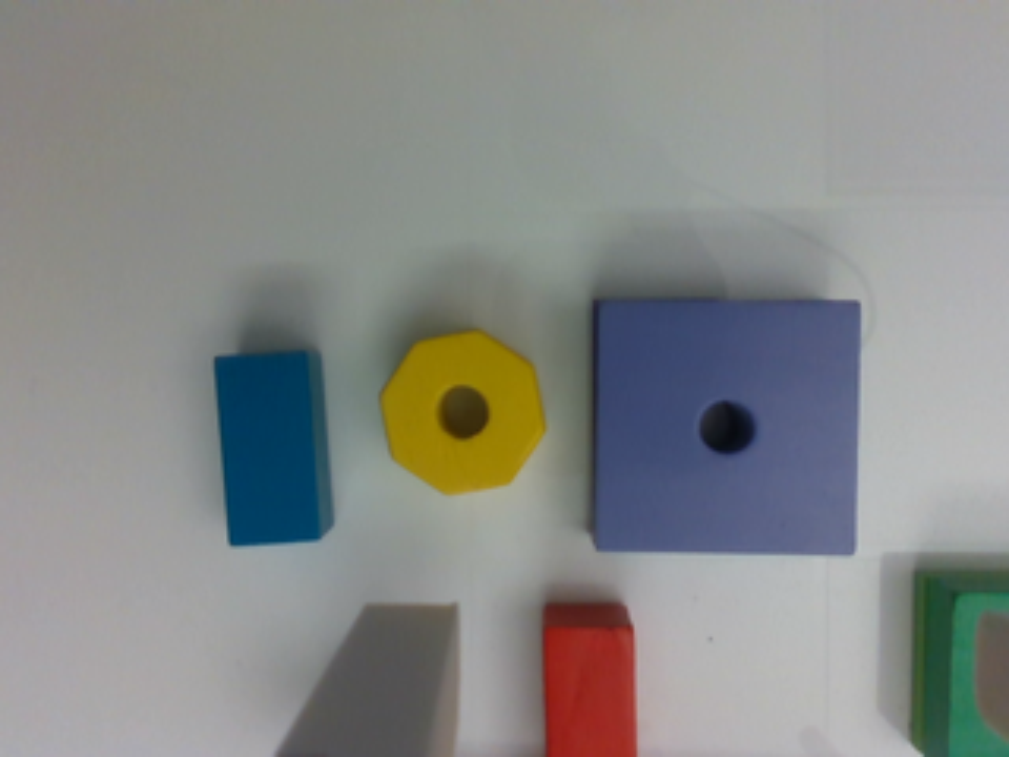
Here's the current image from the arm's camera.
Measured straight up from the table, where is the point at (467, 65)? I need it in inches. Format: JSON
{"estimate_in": 0.0}
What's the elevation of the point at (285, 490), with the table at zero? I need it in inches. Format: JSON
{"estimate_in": 1.1}
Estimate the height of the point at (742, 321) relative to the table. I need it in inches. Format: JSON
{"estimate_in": 1.1}
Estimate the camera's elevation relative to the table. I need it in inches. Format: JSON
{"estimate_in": 13.0}
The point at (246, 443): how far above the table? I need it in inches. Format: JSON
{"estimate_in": 1.1}
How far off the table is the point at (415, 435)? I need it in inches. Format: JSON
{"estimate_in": 1.1}
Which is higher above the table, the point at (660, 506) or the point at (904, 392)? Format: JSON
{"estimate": "point at (660, 506)"}
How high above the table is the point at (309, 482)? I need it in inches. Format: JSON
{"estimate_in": 1.1}
